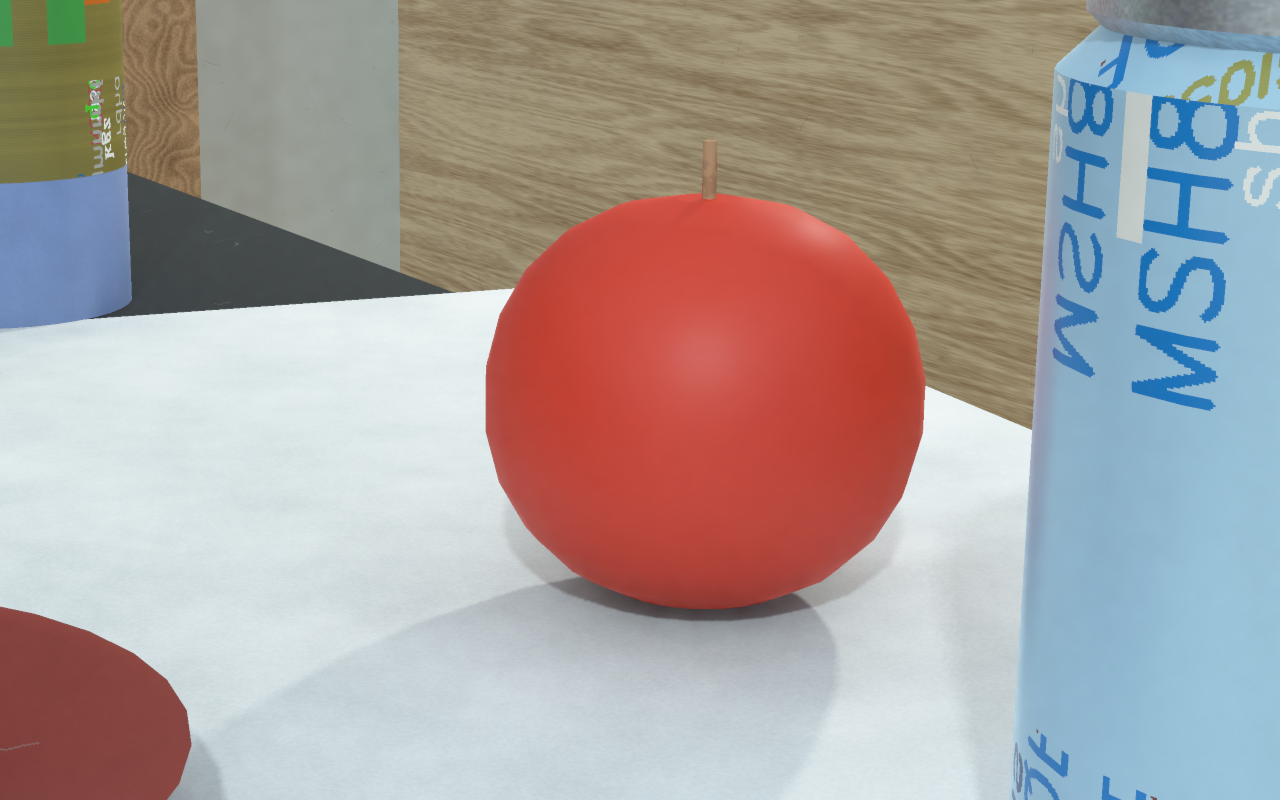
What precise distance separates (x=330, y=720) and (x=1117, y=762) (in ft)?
0.468

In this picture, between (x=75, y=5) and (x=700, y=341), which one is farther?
(x=75, y=5)

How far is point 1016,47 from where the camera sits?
96.4 centimetres

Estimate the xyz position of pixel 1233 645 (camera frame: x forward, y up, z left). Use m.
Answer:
(0.243, -0.026, -0.063)

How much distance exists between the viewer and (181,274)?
2.312 ft

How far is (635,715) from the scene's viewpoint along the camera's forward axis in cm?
36.0

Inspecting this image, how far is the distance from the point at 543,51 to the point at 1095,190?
106.4 cm

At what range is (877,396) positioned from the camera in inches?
15.10

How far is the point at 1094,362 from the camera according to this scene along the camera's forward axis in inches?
9.97

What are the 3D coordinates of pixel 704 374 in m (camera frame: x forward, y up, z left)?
(0.371, 0.004, -0.011)

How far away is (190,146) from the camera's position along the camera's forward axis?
2010 mm

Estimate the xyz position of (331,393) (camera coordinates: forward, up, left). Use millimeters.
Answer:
(560, 2, 76)

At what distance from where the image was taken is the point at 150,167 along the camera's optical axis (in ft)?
6.544

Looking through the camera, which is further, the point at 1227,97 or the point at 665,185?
the point at 665,185

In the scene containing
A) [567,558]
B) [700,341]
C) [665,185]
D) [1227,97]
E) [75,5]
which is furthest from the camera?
[665,185]

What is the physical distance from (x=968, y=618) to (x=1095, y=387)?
0.523 feet

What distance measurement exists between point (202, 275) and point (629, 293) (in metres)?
0.353

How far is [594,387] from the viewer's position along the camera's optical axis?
0.376 metres

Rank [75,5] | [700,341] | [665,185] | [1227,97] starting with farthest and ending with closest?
1. [665,185]
2. [75,5]
3. [700,341]
4. [1227,97]

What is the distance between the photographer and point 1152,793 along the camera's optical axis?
0.253 metres

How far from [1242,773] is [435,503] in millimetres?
250

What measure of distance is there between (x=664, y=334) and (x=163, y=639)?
0.101 meters

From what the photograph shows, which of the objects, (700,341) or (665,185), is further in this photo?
(665,185)
